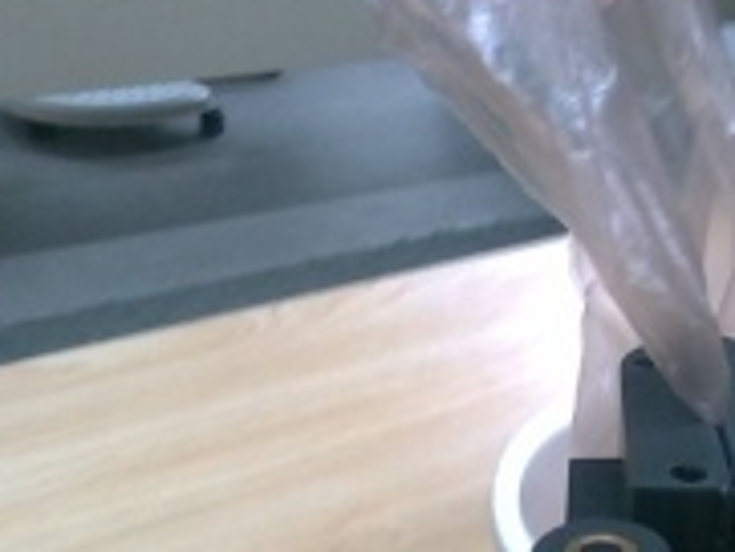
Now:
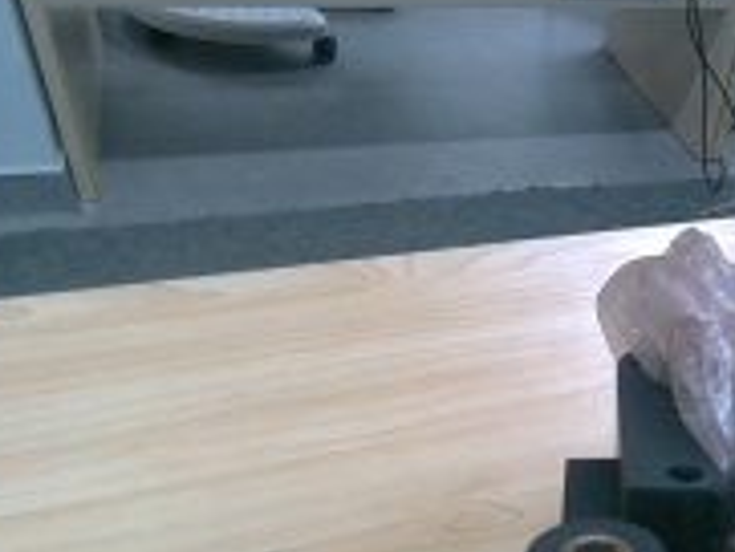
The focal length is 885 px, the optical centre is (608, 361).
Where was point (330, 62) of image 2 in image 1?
[220, 134]
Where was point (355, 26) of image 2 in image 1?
[241, 95]
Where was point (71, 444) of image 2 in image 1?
out of view
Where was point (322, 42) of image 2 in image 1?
[209, 115]
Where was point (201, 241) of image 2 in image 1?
[101, 327]
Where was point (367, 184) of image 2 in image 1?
[268, 249]
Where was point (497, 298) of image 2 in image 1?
[366, 334]
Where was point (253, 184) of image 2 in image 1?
[151, 264]
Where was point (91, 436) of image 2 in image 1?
out of view
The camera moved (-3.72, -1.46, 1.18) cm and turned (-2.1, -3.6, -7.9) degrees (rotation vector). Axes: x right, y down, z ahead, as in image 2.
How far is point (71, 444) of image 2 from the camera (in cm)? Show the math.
Same point in image 1: out of view, so can't triangulate
Estimated depth ≈ 35.7 cm
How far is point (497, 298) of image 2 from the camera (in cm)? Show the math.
Same point in image 1: (366, 334)
Lens distortion: small
Without the rotation = (366, 334) rotated by (2.1, 3.6, 7.9) degrees = (432, 273)
Shift in x = 432 − 497 = -65 px
Pixels from centre = 432 − 608 = -176 px
Depth = (focal length × move right − pixels from centre × move ahead) ÷ shift = (885 × (-3.72) − (-176) × 1.18) ÷ (-65) = (-3292.2 − (-207.68)) ÷ (-65) = -3084.52 ÷ (-65) = 47.5 cm
